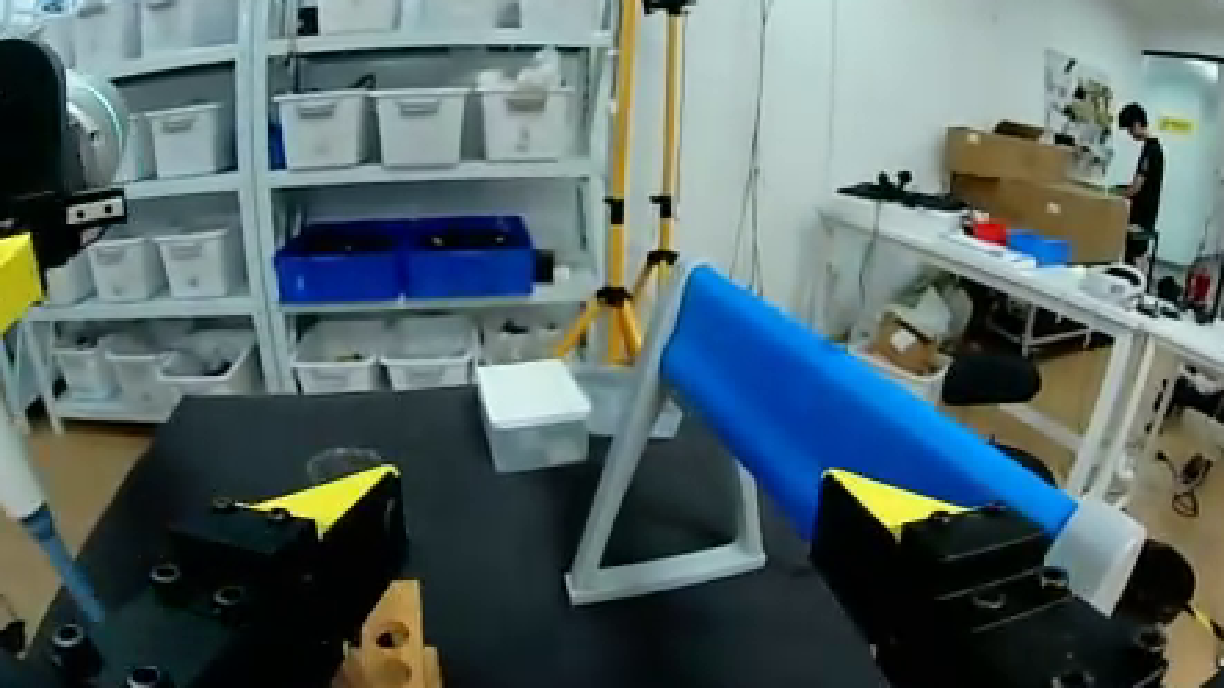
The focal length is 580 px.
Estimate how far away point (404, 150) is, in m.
1.633
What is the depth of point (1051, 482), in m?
1.081
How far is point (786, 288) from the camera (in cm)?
283.4
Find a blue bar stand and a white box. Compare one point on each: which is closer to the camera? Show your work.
Blue bar stand: at (852, 413), depth ≈ 19.6 cm
White box: at (542, 407), depth ≈ 58.2 cm
Compare the depths: 19.6 < 58.2
Closer to the camera: blue bar stand
